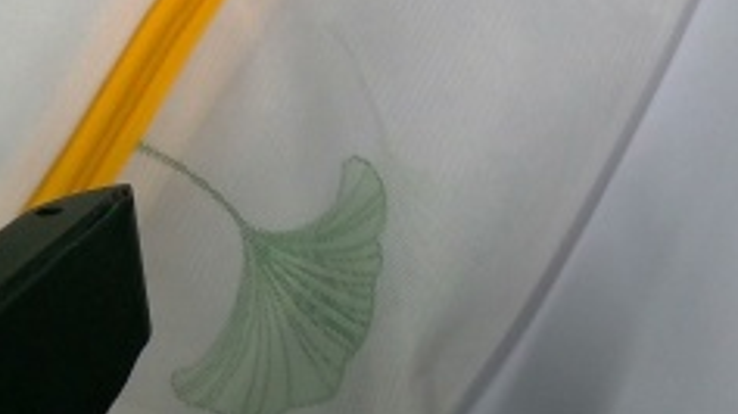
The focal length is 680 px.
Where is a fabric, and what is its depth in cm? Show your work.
Location: (365, 172)
Edge pixels: (204, 43), (578, 220)
Apparent size = √((578 - 204)² + (220 - 43)²) = 414 px
True size ≈ 8.6 cm
Distance = focal length · true size / apparent size = 680 · 8.6 / 414 = 14.1 cm
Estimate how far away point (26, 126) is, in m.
0.137
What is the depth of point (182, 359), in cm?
13.2
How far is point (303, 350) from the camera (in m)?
0.134
